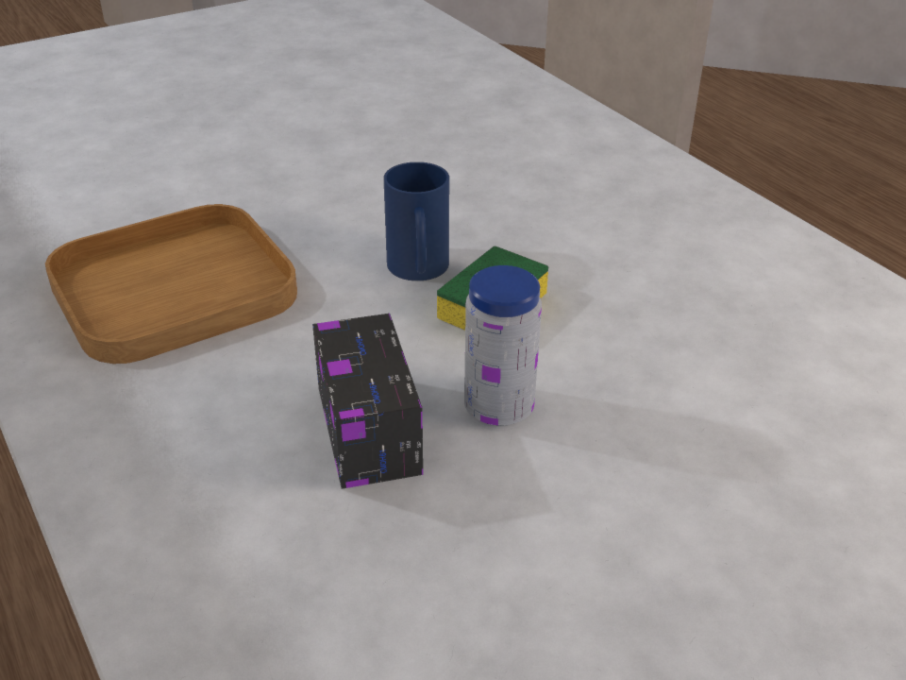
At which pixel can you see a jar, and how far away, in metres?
[501,345], 0.848 metres

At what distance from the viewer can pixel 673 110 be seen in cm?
220.5

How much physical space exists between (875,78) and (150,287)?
2885 millimetres

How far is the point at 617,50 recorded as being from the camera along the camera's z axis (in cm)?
230.0

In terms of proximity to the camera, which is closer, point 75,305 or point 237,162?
point 75,305

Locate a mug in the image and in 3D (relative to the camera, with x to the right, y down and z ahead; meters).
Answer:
[417,220], at (-0.036, -0.120, 1.021)

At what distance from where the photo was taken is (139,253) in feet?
3.697

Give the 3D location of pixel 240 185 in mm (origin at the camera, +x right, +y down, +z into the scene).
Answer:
(-264, -192, 1257)

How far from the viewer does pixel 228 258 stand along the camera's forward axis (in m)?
1.121

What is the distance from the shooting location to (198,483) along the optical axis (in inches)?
33.54

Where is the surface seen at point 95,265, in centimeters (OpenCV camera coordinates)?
(-39.0, -8.1, 110.7)

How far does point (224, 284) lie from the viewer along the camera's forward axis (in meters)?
1.080

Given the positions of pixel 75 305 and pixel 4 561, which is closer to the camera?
pixel 75 305

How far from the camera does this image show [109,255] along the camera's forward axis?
1123mm

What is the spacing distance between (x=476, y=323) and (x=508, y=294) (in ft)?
0.122

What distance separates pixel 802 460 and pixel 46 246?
0.833 metres

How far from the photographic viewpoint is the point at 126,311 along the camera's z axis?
40.96 inches

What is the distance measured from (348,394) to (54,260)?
0.447 meters
